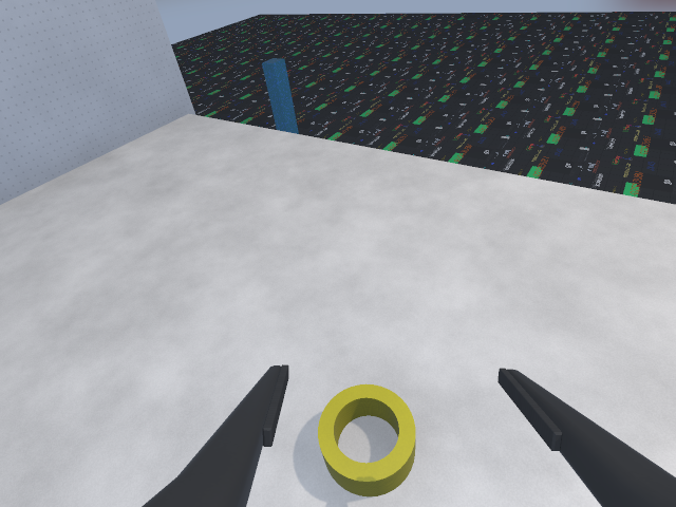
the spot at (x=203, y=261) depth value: 336mm
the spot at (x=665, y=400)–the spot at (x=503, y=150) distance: 1791mm
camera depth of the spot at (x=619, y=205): 328mm
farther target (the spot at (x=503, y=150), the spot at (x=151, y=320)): the spot at (x=503, y=150)
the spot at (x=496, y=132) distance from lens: 1946mm
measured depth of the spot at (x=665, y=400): 204mm
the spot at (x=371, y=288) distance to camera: 289mm
